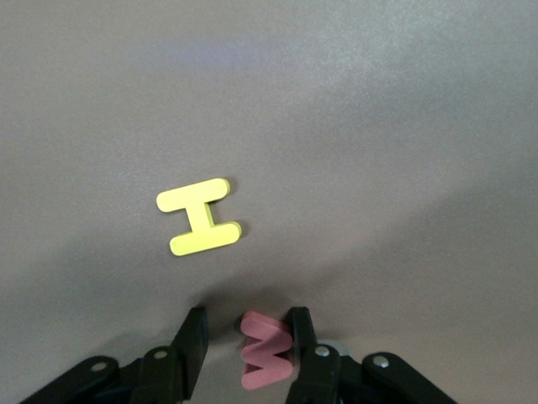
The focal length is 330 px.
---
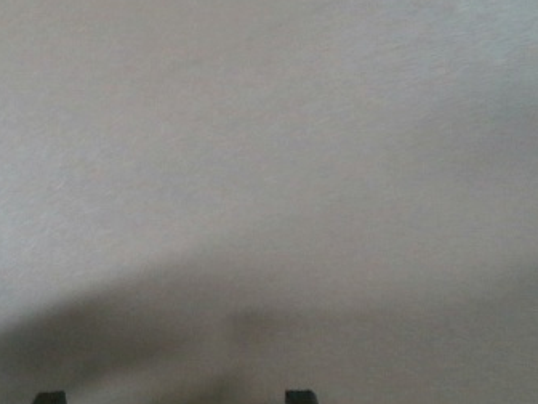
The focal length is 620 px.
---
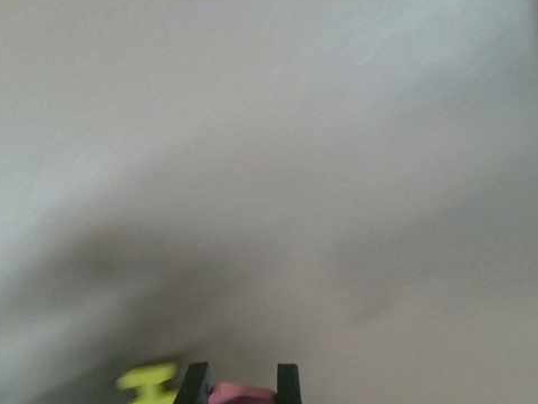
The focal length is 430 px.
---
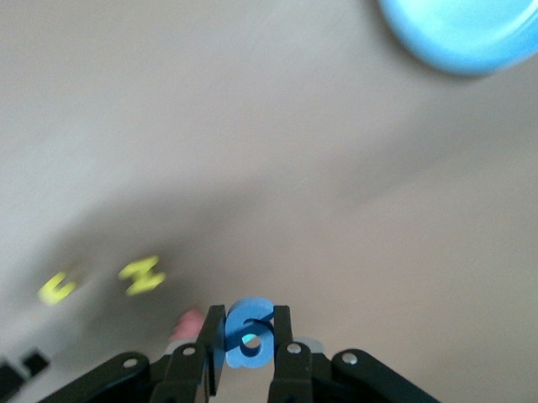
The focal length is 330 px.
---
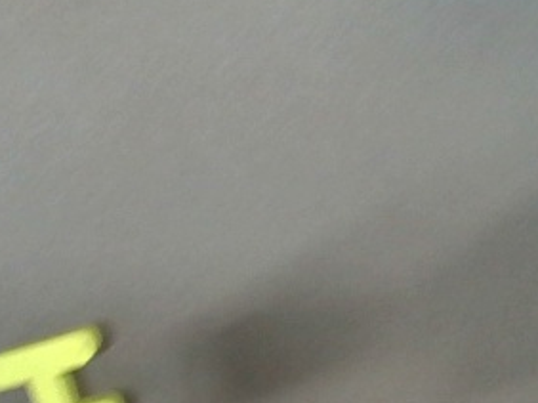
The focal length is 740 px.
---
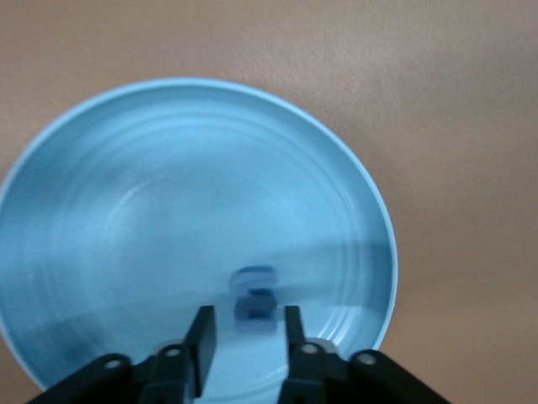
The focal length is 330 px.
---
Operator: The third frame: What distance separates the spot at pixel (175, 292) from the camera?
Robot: 28 cm
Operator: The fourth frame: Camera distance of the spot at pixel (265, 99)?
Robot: 30 cm
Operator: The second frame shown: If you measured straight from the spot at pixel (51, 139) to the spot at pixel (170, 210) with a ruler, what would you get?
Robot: 5 cm
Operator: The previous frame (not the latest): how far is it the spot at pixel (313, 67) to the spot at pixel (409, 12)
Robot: 3 cm
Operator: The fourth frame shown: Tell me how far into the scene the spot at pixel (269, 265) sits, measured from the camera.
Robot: 35 cm
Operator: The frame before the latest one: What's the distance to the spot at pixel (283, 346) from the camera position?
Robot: 20 cm
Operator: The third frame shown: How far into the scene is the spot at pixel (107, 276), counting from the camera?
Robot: 28 cm
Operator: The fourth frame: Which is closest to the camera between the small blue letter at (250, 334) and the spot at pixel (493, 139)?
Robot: the small blue letter at (250, 334)
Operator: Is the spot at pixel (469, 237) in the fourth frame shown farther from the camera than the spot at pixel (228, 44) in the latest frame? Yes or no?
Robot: yes
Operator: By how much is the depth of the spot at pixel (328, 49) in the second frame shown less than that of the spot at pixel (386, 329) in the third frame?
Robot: 6 cm
